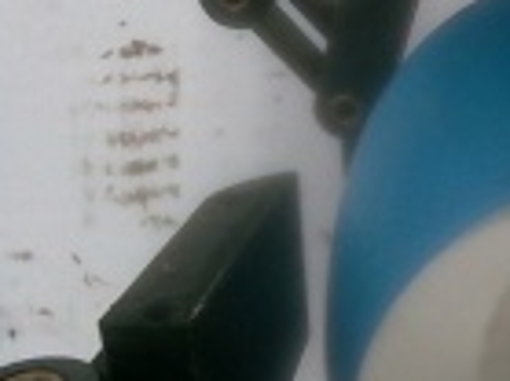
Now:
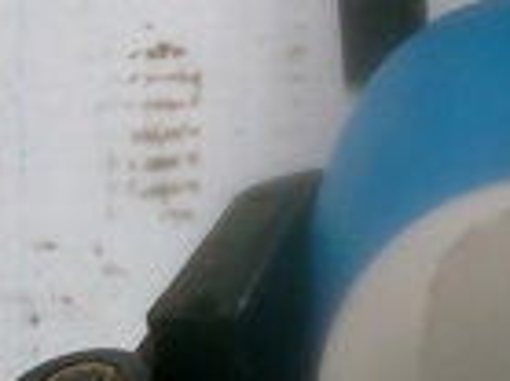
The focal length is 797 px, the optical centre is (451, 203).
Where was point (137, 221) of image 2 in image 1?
[116, 228]
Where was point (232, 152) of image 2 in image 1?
[214, 153]
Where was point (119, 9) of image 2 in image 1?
[90, 6]
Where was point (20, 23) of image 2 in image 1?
out of view
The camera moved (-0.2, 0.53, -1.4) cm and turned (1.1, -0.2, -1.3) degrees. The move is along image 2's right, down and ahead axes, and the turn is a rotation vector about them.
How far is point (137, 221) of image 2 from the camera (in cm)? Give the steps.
Match in image 1: (116, 228)
Lens distortion: small
Corrected for the turn = (116, 228) rotated by (-1.1, 0.2, 1.3) degrees = (118, 236)
Disparity in x = 118 - 137 = -19 px
Pixels from centre = 118 - 451 = -333 px
Depth = (focal length * move right - pixels from centre * move ahead) / disparity = (797 * (-0.2) - (-333) * (-1.4)) / (-19) = (-159.4 - 466.2) / (-19) = -625.6 / (-19) = 32.9 cm
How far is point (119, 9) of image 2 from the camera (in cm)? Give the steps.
Match in image 1: (90, 6)
Lens distortion: small
Corrected for the turn = (90, 6) rotated by (-1.1, 0.2, 1.3) degrees = (99, 14)
Disparity in x = 99 - 119 = -20 px
Pixels from centre = 99 - 451 = -352 px
Depth = (focal length * move right - pixels from centre * move ahead) / disparity = (797 * (-0.2) - (-352) * (-1.4)) / (-20) = (-159.4 - 492.8) / (-20) = -652.2 / (-20) = 32.6 cm
